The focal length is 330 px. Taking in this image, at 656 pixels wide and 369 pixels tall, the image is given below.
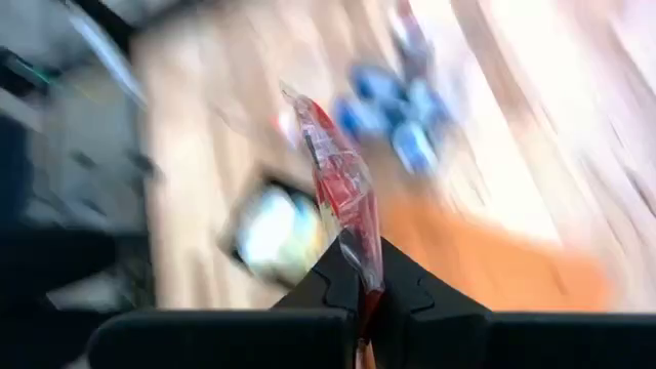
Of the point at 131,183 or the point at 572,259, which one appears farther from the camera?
the point at 131,183

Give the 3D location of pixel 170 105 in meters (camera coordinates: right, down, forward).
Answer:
(-0.260, -0.134, 0.544)

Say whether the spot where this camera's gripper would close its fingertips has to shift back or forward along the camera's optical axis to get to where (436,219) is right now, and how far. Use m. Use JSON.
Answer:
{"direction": "forward", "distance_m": 0.263}

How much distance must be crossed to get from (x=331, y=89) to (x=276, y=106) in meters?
0.084

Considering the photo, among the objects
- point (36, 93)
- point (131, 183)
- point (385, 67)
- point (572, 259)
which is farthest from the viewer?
point (36, 93)

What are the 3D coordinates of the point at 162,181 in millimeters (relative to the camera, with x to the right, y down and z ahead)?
(-257, -7, 513)

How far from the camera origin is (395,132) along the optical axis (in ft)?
1.235

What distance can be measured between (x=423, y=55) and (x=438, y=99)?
6.6 cm

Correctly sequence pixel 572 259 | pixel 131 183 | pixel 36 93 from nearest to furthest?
pixel 572 259 → pixel 131 183 → pixel 36 93

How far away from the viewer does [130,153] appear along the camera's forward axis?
550mm

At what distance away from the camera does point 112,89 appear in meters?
0.598

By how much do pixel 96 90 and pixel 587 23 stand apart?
75.7 cm

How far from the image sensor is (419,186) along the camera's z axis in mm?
387

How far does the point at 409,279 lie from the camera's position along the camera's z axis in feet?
0.230

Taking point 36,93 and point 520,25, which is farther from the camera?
point 36,93

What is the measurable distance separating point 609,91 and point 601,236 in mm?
152

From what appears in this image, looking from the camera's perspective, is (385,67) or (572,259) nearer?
(572,259)

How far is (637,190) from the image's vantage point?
319 mm

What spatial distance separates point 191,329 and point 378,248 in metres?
0.059

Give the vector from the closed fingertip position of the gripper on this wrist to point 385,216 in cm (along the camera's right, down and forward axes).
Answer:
(5.6, 1.7, 28.1)

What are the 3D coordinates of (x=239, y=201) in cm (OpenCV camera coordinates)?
(-12.4, 2.1, 46.1)

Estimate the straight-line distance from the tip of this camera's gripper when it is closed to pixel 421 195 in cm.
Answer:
29.1

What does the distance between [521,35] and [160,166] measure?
1.733ft

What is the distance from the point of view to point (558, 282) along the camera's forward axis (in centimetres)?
32.3

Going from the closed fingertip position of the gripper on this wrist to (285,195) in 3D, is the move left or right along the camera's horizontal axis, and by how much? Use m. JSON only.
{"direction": "left", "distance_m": 0.060}

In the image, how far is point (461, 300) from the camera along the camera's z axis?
0.062 metres

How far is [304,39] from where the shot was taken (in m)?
0.486
